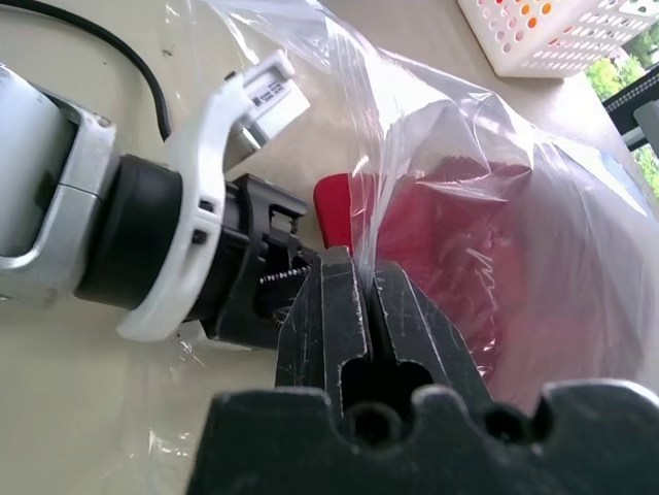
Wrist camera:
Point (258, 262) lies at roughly 5 inches from the camera.
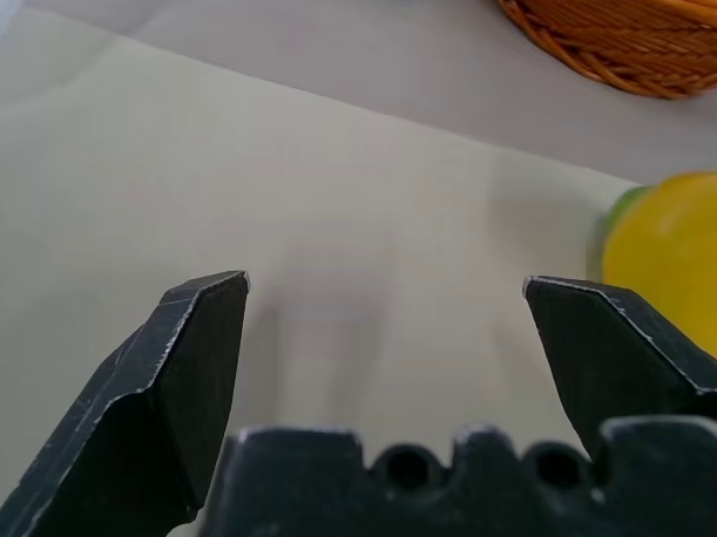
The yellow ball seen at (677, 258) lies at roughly 5 inches from the camera.
